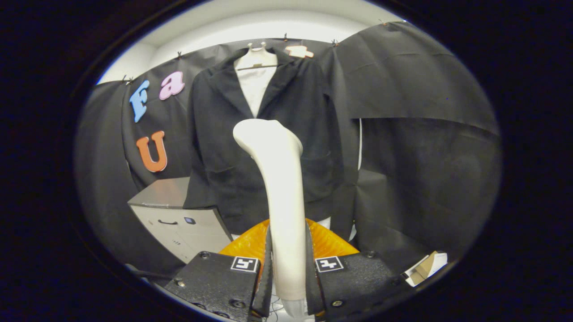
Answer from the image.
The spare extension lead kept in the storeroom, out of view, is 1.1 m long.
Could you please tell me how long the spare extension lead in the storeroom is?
1.1 m
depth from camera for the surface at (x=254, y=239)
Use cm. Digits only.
9.6
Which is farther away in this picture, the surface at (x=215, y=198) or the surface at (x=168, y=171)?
surface at (x=168, y=171)
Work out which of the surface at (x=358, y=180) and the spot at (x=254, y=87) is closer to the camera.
spot at (x=254, y=87)
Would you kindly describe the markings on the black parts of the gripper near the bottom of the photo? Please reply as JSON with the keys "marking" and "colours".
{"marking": "square printed markers", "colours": ["black", "white"]}
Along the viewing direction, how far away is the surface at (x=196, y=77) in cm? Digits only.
29.2
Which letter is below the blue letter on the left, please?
The orange U
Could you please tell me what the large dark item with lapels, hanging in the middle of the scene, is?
It is a black jacket on a hanger.
